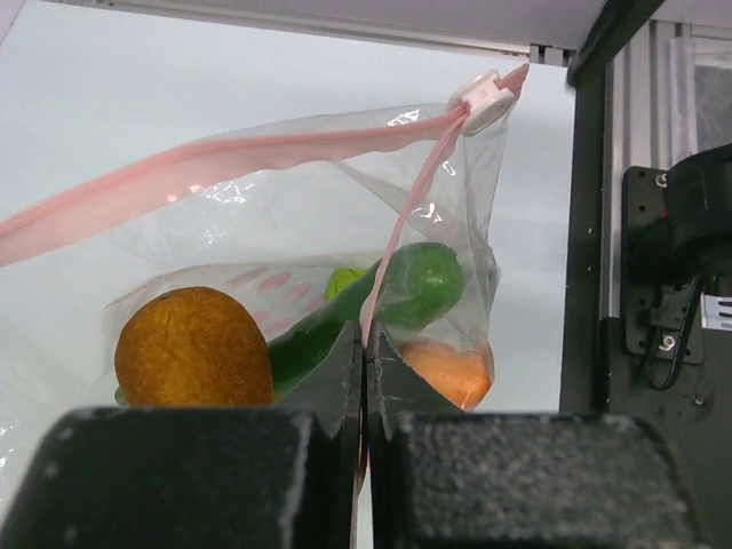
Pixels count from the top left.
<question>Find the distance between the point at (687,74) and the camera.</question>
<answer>About 0.512 m</answer>
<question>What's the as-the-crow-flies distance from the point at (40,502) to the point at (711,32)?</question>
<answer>About 0.725 m</answer>
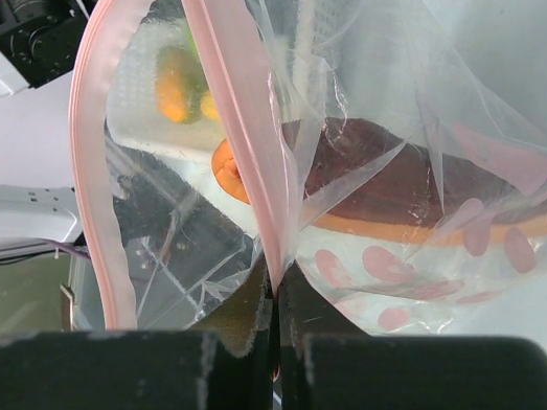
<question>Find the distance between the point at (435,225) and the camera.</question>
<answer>About 0.343 m</answer>
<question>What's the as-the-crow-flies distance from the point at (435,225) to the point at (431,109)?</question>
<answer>About 0.101 m</answer>
